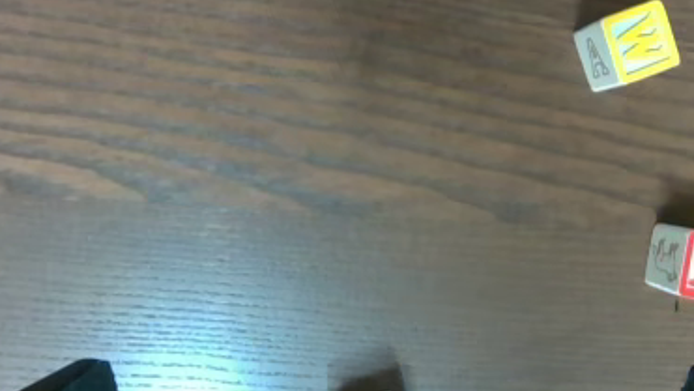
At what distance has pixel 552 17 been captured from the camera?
27.8 cm

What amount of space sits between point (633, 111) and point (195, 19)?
208mm

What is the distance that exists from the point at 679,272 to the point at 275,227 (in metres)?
0.181

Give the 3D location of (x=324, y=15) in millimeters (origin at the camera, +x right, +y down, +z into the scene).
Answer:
(-10, -81, 275)

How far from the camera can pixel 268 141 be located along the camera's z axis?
0.277 metres

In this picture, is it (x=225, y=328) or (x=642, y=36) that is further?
(x=225, y=328)

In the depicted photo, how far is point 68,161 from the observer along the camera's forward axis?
10.83 inches

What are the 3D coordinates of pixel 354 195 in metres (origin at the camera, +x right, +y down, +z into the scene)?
(0.004, 0.000, 0.280)

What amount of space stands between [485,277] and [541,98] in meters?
0.089

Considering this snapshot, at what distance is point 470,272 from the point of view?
284 millimetres

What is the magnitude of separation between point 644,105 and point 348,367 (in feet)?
0.617

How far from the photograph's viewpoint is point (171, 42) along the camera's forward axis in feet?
0.898

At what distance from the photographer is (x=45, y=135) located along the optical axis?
0.274m

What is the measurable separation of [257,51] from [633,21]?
0.165 m

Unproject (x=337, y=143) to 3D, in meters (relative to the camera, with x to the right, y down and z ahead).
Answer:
(-0.004, -0.024, 0.278)

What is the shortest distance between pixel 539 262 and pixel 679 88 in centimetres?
10.9

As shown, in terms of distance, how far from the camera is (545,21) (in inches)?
10.95

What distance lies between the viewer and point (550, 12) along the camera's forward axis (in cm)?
27.8

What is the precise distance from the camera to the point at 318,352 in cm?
28.4

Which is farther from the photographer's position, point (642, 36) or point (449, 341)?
point (449, 341)
